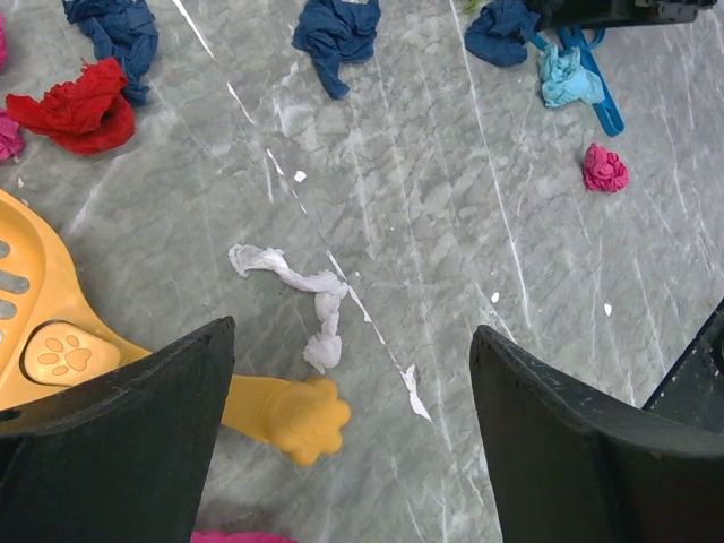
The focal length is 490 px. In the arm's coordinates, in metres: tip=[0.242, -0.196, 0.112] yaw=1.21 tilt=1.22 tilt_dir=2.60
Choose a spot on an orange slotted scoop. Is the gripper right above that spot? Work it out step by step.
Orange slotted scoop: at (50, 347)
Where the gripper would land: (264, 363)
Error right in the picture ~ -0.084 m
Error up in the picture ~ -0.004 m
Picture right, in the arm's axes = (cos(yaw), sin(yaw)) = (cos(1.21), sin(1.21)) = (0.353, 0.936)
Picture up, in the arm's axes = (-sin(yaw), cos(yaw)) = (-0.936, 0.353)
Move = error right * picture right + error up * picture up = -0.084 * (0.353, 0.936) + (-0.004) * (-0.936, 0.353) = (-0.026, -0.080) m
Goal = tip + move = (0.242, -0.196) + (-0.026, -0.080) = (0.216, -0.276) m
Distance to move = sqrt((-0.026)**2 + (-0.080)**2) = 0.084 m
Lined up (within 0.02 m)? 0.084 >= 0.02, so no
